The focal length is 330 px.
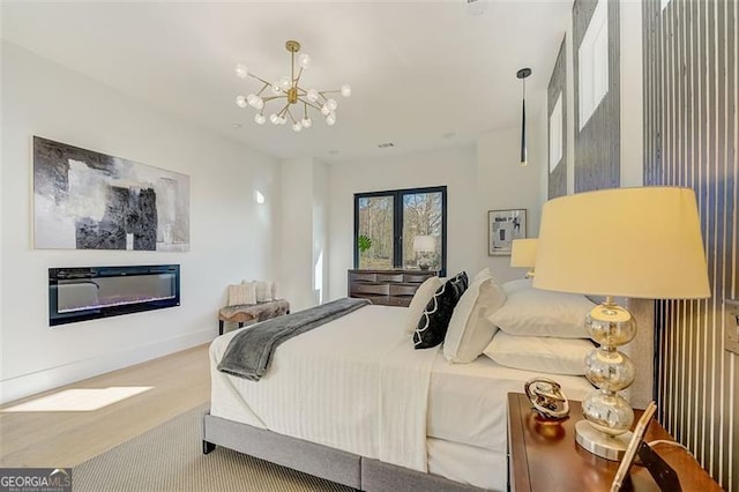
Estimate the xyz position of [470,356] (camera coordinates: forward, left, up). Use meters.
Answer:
(1.59, -0.49, -0.53)

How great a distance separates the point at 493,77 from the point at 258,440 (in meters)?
3.51

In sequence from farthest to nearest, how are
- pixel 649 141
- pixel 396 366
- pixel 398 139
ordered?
pixel 398 139, pixel 396 366, pixel 649 141

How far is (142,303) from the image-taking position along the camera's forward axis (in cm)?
366

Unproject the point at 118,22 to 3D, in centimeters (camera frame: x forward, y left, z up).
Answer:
(241, 183, 163)

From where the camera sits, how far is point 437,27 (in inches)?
96.2

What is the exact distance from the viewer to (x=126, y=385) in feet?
9.94

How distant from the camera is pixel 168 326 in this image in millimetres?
3959

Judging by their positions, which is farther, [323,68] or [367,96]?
[367,96]

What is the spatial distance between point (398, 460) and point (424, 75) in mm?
3071

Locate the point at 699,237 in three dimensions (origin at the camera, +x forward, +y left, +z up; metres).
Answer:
(0.76, -0.76, 0.02)

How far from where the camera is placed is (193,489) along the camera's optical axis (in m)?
1.71

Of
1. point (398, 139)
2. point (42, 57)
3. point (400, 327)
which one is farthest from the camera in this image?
point (398, 139)

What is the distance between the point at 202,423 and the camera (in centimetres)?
197

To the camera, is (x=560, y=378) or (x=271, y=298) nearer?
(x=560, y=378)

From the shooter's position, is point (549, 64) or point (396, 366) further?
point (549, 64)

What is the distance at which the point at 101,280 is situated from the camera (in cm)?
329

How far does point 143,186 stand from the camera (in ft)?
12.2

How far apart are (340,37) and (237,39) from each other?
2.64 feet

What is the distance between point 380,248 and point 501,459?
4.64 meters

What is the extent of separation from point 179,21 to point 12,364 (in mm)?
3041

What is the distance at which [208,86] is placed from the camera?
131 inches

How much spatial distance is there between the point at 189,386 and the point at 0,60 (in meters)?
3.08
